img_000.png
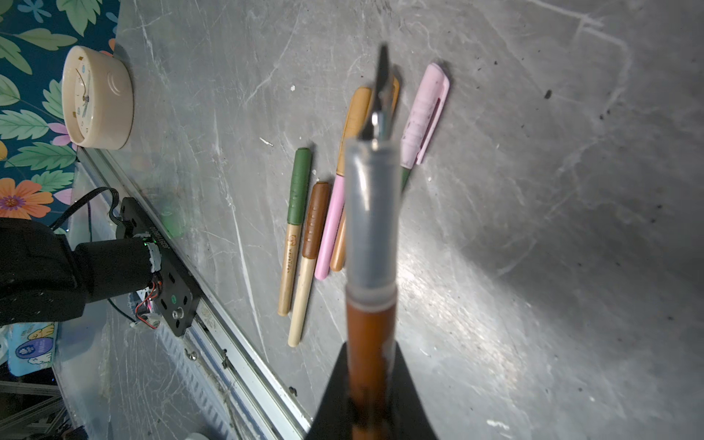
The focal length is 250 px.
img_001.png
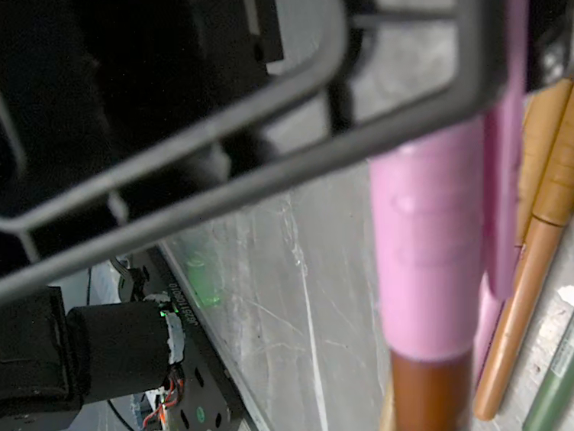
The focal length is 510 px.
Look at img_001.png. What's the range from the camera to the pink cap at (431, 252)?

approximately 2.4 inches

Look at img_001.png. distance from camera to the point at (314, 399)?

approximately 11.5 inches

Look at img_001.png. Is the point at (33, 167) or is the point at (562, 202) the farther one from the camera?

the point at (562, 202)

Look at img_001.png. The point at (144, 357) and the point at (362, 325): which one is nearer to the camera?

the point at (362, 325)

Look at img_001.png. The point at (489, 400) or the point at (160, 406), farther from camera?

the point at (160, 406)

